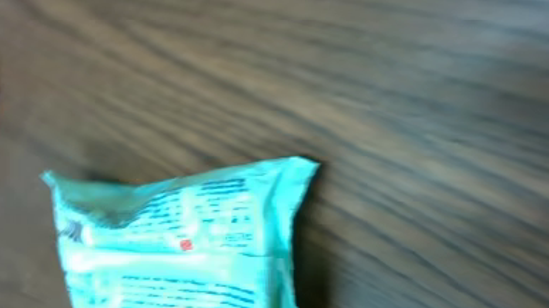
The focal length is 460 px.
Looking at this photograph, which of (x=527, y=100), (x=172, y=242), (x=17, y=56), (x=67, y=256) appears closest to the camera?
(x=527, y=100)

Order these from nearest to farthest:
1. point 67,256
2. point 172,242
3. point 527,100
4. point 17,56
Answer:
point 527,100 → point 172,242 → point 67,256 → point 17,56

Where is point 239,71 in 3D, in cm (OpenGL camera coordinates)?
(-1.3, 3.1, -17.8)

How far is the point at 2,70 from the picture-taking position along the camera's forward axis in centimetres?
24.5

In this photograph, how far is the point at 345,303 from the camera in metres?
0.165

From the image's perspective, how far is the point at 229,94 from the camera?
181mm

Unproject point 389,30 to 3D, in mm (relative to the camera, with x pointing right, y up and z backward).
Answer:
(37, 39, -151)

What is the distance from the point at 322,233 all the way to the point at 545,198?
0.236 feet

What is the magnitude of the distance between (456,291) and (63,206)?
154 millimetres

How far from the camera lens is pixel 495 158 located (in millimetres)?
139

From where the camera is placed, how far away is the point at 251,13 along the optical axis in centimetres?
17.3

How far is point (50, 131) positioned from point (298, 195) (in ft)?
0.470

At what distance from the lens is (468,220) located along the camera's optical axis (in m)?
0.143

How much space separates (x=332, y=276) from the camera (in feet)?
0.546

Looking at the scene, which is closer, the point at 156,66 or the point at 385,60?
the point at 385,60

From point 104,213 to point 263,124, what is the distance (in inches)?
2.92

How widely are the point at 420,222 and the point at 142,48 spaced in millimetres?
133

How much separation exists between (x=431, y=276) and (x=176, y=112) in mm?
117

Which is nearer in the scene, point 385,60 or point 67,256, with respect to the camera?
point 385,60

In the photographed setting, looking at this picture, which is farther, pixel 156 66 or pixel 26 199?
pixel 26 199

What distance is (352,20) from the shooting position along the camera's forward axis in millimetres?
156

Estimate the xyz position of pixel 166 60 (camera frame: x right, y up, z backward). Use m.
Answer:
(-0.045, 0.038, -0.193)

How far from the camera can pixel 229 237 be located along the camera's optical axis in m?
0.159
